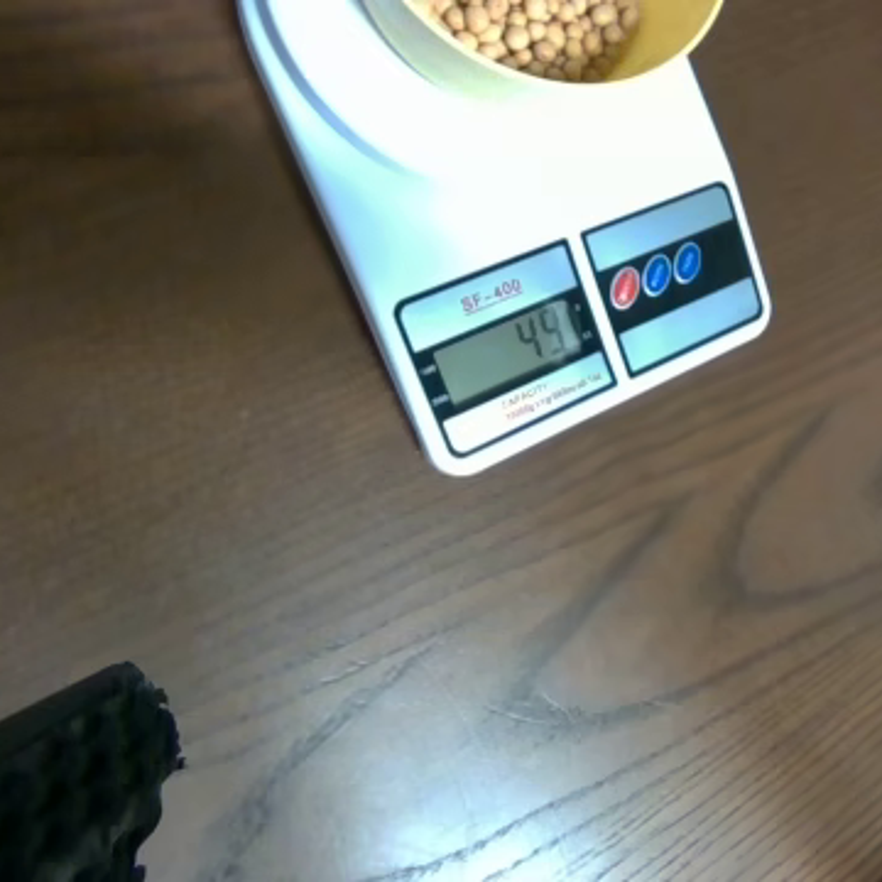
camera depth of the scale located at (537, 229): 274 millimeters
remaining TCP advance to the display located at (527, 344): 192 millimeters
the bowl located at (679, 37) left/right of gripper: right
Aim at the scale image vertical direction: up
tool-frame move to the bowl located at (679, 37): right by 39 millimeters, up by 76 millimeters and forward by 192 millimeters
